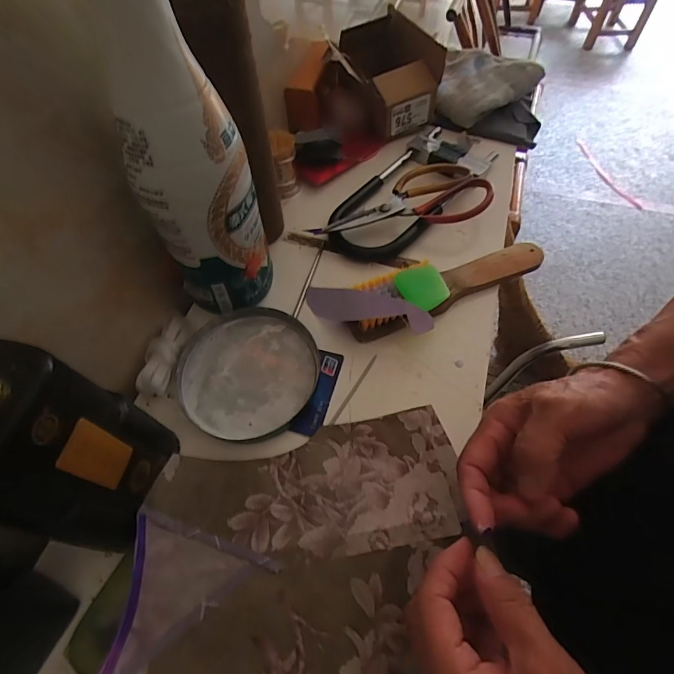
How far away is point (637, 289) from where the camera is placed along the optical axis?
1.480m

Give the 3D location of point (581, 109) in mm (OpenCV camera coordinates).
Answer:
(1246, -1157, 2055)

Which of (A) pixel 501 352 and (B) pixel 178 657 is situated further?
(A) pixel 501 352

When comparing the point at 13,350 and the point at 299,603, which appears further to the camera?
the point at 299,603

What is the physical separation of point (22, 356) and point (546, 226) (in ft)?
6.029

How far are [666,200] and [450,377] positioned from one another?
1.949 m

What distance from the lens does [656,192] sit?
1734 millimetres

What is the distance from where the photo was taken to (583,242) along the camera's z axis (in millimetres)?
1609

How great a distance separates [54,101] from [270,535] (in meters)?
0.319

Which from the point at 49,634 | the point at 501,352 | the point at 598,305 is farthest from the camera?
the point at 598,305

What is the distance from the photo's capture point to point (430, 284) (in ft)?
1.250

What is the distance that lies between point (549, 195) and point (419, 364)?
67.93 inches

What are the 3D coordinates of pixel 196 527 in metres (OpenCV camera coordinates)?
(-0.102, 0.138, 0.291)

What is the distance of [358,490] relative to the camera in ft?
1.047

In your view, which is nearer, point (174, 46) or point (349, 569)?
point (174, 46)

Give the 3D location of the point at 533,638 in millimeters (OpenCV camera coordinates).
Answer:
(97, 149, 200)

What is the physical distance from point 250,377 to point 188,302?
10.3 cm

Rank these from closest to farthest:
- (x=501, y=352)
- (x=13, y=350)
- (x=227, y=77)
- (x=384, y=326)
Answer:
(x=13, y=350) → (x=227, y=77) → (x=384, y=326) → (x=501, y=352)

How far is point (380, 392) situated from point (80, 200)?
0.921ft

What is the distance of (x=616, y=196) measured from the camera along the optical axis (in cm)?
172.7

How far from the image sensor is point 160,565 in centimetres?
27.3

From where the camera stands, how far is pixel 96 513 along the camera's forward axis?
253mm

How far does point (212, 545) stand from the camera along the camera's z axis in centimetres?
28.4
